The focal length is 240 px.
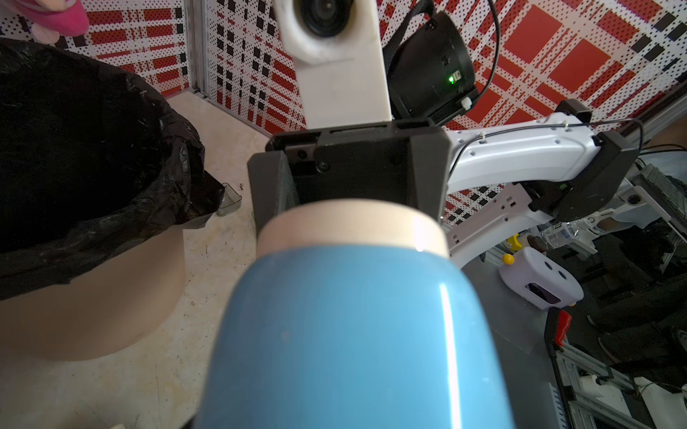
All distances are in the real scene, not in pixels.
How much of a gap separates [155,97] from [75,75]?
8.5cm

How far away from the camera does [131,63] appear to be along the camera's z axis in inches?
22.32

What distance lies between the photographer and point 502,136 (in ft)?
0.90

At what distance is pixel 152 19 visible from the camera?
559 mm

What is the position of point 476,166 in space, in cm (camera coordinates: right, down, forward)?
(14.2, -4.8, 26.6)

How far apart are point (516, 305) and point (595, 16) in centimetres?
66.4

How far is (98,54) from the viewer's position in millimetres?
504

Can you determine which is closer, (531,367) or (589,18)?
(589,18)

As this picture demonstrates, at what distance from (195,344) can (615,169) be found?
598mm

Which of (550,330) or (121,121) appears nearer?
(121,121)

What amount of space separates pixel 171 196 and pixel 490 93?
64.4 centimetres

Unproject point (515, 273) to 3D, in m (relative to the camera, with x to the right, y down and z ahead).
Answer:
(0.508, 0.174, 0.728)

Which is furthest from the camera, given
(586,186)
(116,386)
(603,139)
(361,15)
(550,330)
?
(550,330)

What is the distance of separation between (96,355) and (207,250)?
19.4 cm

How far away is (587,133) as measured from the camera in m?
0.27

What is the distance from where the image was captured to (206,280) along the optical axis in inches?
17.10

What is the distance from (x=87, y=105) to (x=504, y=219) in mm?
556

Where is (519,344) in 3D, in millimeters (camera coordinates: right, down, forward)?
(457, 328, 639)

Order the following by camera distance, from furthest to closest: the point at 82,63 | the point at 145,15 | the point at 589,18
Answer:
the point at 145,15
the point at 589,18
the point at 82,63

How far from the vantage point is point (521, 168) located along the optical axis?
276mm

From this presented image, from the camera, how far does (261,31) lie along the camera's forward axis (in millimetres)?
626

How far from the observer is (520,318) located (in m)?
0.70
